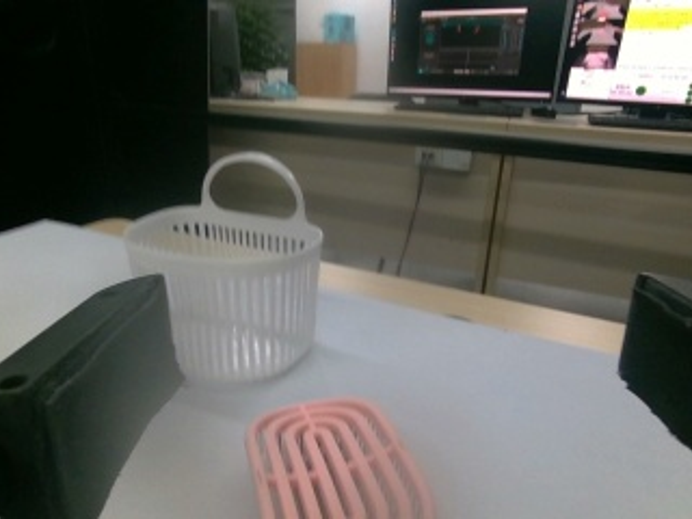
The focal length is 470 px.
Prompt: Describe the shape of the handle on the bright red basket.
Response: The basket is white, not bright red, and its handle is a rounded arch.

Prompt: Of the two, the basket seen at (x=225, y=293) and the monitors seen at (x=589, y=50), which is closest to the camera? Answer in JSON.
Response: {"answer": "basket"}

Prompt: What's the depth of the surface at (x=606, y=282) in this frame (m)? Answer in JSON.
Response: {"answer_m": 1.42}

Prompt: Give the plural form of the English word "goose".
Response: geese

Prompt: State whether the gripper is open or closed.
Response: open

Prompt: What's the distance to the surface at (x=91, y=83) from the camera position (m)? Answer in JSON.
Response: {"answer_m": 1.42}

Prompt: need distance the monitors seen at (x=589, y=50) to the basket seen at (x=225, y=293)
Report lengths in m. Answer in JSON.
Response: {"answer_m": 1.62}

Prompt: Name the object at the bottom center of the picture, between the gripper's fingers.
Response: a pink slotted plastic item

